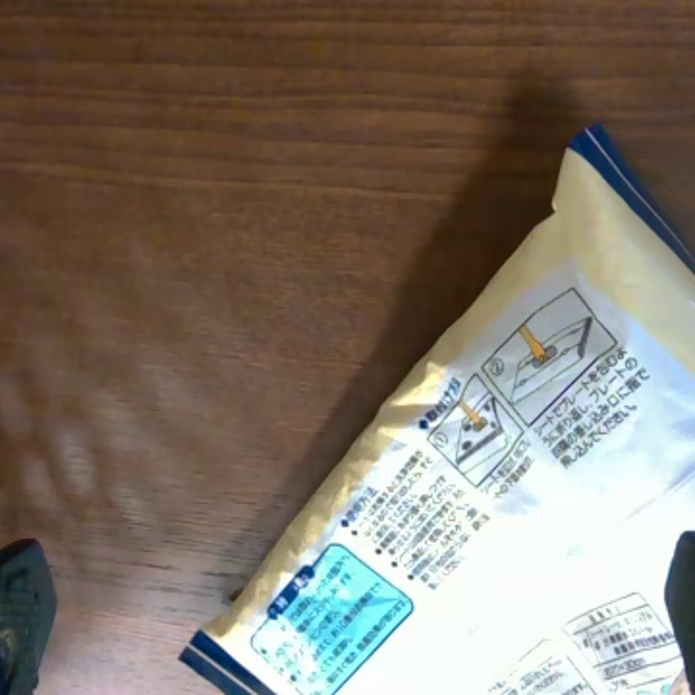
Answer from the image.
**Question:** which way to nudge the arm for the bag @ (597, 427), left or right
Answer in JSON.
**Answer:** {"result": "right"}

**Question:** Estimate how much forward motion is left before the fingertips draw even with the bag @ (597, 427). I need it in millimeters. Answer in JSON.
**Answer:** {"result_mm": 45}

